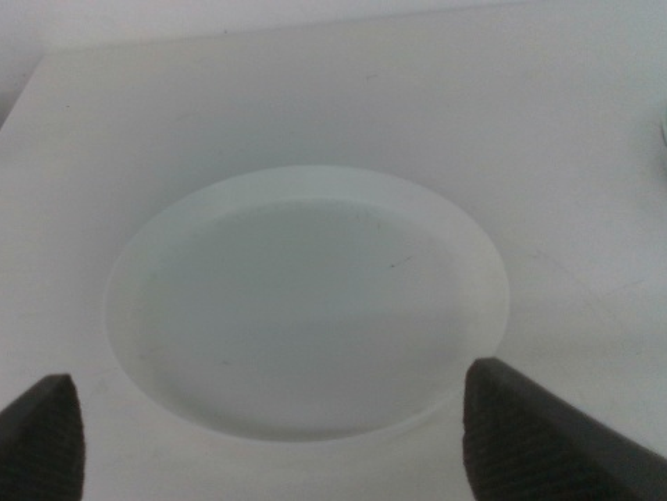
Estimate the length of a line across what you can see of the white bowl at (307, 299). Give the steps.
Real size ~ 18.5 cm
Edges: (107, 303), (507, 303)
Size in pixels = 507 - 107 = 400 px
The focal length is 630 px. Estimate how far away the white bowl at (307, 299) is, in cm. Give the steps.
Depth = focal length * real size / size in pixels = 630 * 18.5 / 400 = 29.1 cm
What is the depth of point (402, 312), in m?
0.295
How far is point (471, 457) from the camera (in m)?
0.116
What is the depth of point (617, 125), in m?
0.408
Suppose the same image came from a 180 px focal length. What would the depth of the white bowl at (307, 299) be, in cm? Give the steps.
Depth = focal length * real size / size in pixels = 180 * 18.5 / 400 = 8.3 cm
